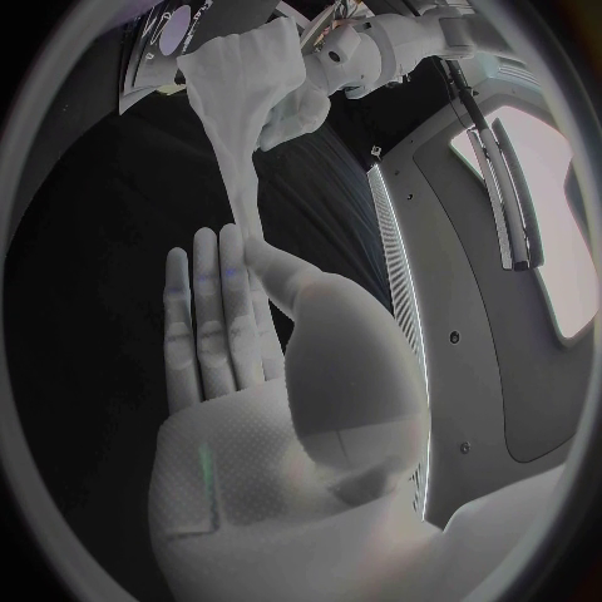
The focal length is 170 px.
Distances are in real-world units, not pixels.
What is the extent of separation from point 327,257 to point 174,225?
2.404ft

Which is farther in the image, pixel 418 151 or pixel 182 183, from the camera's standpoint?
pixel 418 151

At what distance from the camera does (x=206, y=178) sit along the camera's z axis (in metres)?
0.52

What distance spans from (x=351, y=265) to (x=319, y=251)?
0.32 metres

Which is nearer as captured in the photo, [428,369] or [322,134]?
[428,369]

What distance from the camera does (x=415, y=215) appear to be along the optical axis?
4.752 feet

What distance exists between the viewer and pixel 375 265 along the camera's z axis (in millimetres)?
1378

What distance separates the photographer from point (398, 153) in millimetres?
1856

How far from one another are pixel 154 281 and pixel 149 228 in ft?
0.44

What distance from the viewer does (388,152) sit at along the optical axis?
2042 mm

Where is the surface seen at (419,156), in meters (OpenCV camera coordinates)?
(1.571, -1.471, 1.521)

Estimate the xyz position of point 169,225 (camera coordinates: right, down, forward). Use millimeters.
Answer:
(-378, -179, 404)

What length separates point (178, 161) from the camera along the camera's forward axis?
18.00 inches

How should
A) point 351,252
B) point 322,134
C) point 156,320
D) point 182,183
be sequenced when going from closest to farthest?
point 156,320 < point 182,183 < point 351,252 < point 322,134

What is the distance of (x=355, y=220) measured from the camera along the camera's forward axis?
1.33m

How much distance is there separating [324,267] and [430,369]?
3.392 ft

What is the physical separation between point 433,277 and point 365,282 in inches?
26.44

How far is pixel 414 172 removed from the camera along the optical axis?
1555mm

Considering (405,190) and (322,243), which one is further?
(405,190)

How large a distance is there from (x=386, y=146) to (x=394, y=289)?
194.1cm

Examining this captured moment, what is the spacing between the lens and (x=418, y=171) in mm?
1511

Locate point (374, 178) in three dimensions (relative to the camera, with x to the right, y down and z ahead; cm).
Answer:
(116.0, -144.6, 212.2)

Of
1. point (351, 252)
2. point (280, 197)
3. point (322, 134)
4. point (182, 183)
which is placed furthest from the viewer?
point (322, 134)
